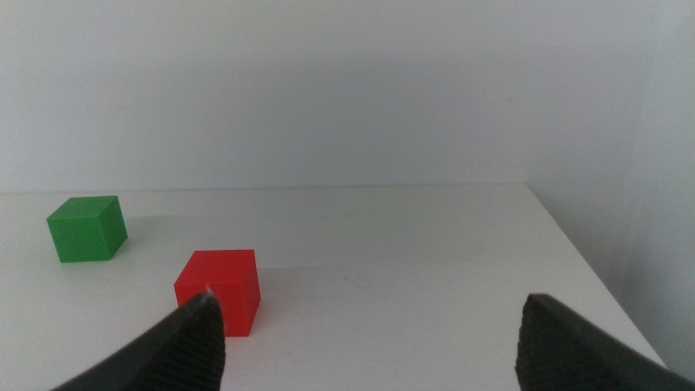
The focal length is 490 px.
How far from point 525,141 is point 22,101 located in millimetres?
662

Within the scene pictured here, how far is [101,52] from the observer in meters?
0.618

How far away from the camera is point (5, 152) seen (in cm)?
67.7

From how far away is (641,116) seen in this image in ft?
2.046

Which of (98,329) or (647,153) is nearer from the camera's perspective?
(98,329)

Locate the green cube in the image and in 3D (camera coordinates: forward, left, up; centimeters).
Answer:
(88, 229), at (49.5, 26.0, -3.5)

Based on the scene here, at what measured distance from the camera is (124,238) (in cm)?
54.0

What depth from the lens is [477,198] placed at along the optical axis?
62.4 cm

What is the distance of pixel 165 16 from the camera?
23.43 inches

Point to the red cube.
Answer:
(219,290)

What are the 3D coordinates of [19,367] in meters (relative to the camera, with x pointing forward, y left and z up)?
(0.355, 0.238, -0.125)

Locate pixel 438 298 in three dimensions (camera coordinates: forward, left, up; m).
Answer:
(0.437, -0.080, -0.092)

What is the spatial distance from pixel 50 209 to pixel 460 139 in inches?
20.26

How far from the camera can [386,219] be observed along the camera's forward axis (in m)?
0.570

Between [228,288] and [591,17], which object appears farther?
[591,17]

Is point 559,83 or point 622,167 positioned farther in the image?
point 622,167

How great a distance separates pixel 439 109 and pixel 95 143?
0.463 m

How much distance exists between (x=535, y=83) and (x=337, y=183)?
0.284m

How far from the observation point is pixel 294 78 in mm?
619
